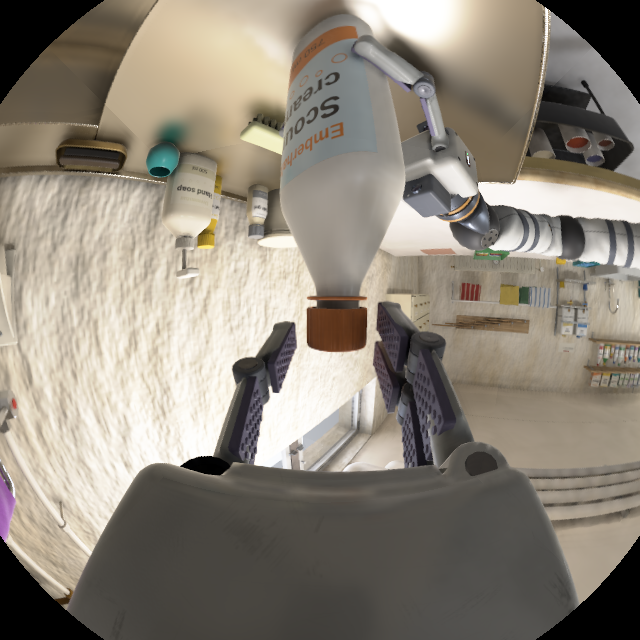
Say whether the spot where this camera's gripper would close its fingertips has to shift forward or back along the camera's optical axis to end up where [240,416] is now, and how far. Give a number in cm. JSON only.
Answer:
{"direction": "back", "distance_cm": 6.1}

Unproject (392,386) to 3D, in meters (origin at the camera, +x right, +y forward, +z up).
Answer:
(0.034, 0.102, -0.031)

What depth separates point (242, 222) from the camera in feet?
1.714

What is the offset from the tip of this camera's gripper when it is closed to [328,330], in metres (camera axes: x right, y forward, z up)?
(-0.005, -0.014, 0.011)

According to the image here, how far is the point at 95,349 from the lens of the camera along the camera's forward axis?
0.874ft

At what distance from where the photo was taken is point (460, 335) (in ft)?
7.077

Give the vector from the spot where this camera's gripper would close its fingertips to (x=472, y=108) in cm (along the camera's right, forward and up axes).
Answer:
(18.2, 2.8, 28.1)

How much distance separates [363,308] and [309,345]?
0.115 ft

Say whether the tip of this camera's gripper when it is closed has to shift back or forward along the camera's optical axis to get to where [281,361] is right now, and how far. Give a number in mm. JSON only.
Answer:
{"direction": "back", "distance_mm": 21}

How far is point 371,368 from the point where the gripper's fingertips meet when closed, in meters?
1.235

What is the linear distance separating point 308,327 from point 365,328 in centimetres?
3.1

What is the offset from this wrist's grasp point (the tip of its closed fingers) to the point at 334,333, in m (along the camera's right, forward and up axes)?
(-0.002, -0.014, 0.009)

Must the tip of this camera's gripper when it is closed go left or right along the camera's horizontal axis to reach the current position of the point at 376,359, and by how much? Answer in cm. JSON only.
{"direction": "right", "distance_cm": 2.6}

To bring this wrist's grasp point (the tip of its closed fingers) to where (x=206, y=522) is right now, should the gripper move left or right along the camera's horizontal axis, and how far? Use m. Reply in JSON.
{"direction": "left", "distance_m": 0.026}

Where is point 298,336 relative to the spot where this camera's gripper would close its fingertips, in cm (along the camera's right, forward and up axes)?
(-7.7, 60.9, -3.7)

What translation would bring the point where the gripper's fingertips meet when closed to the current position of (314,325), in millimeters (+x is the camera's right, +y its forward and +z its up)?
(-12, -9, 13)

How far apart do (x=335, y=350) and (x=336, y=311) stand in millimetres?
20

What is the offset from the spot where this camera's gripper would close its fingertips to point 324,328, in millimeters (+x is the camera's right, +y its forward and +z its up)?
(-7, -13, 12)

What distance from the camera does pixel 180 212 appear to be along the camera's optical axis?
279mm

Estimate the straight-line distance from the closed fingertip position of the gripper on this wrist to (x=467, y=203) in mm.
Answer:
193
